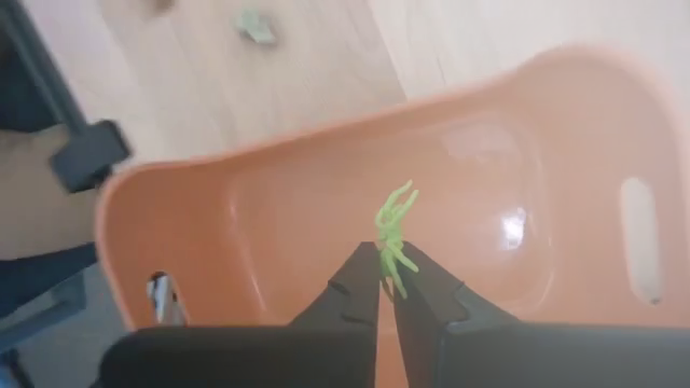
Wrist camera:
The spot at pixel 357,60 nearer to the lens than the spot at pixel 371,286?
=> No.
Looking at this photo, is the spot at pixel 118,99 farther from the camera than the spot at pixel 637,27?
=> Yes.
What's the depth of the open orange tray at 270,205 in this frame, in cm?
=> 21.3
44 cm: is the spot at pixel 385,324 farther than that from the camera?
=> No.
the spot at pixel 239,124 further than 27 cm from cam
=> No.
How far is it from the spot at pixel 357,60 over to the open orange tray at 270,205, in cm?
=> 9.7
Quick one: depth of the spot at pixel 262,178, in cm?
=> 21.1
